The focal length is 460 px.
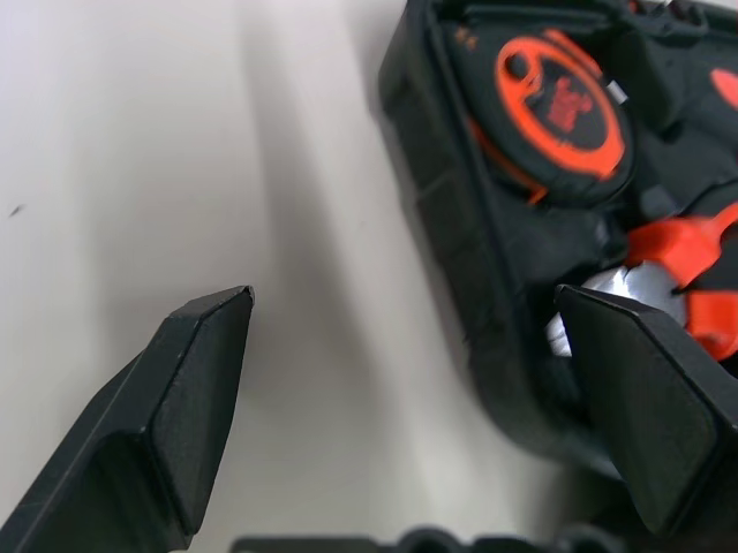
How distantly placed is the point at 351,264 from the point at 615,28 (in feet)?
0.385

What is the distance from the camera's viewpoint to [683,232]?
12.7 cm

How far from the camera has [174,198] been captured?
0.107 metres

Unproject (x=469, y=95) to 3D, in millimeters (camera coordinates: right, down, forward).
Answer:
(26, -46, 114)

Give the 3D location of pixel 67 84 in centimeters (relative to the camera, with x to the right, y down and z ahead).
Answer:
(-7.1, -4.6, 10.7)

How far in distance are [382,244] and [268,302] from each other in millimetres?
34

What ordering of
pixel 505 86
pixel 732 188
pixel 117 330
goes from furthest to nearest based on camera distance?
pixel 732 188 → pixel 505 86 → pixel 117 330

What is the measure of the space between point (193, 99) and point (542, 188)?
0.092 m

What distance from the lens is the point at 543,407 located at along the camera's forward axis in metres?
0.093

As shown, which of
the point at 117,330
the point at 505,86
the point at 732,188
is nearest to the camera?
the point at 117,330

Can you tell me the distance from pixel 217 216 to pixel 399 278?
0.157ft

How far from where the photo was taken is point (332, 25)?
0.139 metres

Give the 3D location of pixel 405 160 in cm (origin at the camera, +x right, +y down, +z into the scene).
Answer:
(1.1, -3.4, 13.3)

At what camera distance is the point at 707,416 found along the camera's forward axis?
60mm

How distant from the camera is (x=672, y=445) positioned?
66 mm

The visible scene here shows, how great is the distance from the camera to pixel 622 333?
0.078 m

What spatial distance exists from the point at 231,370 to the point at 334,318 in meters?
0.030

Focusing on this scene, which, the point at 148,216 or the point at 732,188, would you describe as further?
the point at 732,188

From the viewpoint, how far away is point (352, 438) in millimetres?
101

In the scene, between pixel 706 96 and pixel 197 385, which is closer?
pixel 197 385

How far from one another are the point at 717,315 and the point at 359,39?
131 mm

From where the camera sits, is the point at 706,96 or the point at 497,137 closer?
the point at 497,137

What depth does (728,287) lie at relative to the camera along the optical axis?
0.128 meters
